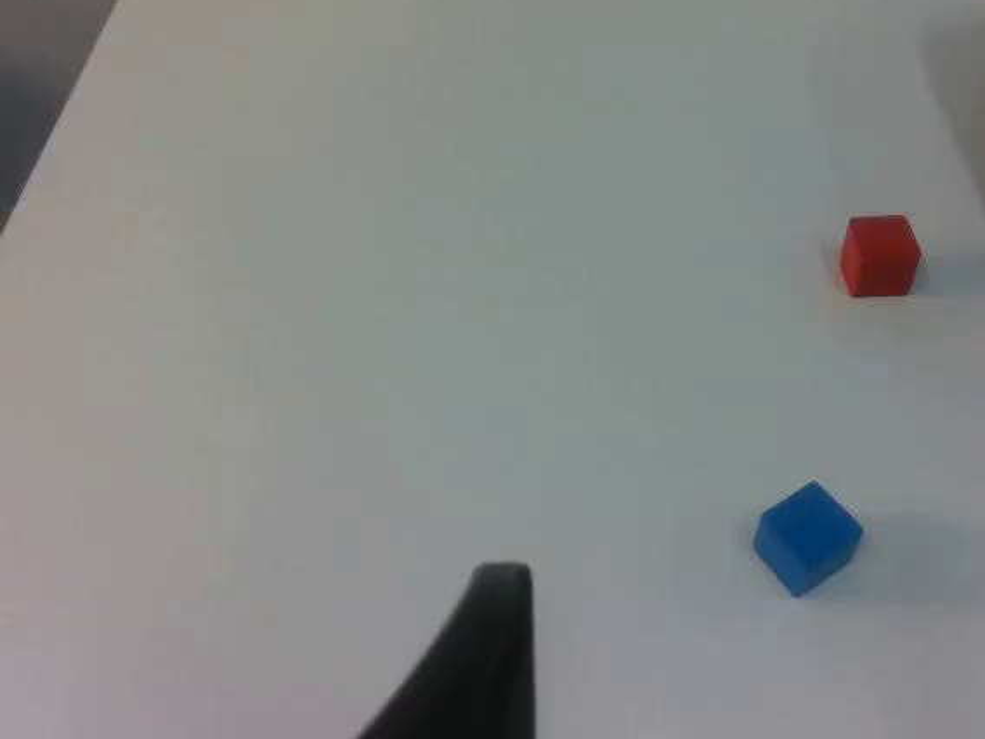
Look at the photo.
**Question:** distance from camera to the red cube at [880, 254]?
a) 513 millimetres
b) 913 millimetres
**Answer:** a)

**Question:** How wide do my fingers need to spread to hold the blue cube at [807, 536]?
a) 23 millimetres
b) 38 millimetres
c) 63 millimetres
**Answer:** b)

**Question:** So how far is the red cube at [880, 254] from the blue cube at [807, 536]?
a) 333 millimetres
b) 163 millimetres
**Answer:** b)

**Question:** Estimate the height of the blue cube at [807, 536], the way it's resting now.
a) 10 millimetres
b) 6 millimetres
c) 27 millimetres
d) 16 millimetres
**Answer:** c)

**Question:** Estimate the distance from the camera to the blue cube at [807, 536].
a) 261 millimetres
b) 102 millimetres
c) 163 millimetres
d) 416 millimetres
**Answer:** d)

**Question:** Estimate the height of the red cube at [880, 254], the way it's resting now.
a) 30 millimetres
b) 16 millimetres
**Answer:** a)

